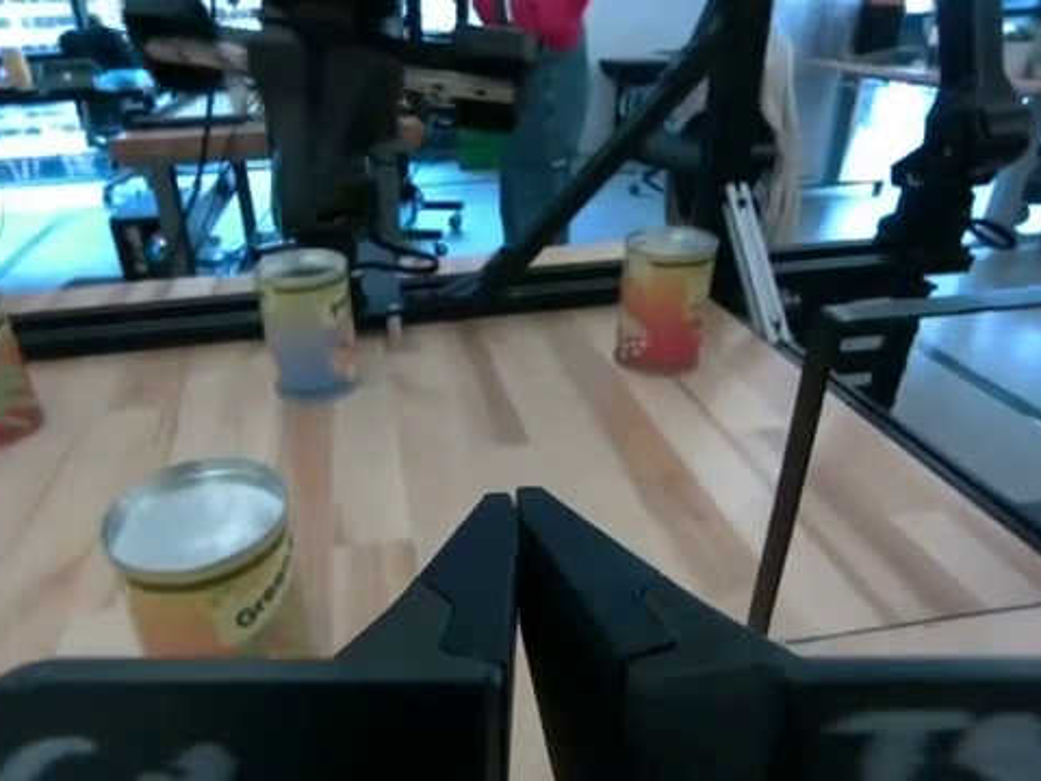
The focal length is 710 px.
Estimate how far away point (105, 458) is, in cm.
47.0
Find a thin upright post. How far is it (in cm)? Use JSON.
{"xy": [797, 469], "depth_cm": 21.8}
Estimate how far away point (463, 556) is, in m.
0.08
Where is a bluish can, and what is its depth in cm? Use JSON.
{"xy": [304, 324], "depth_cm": 49.7}
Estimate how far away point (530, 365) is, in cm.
56.6
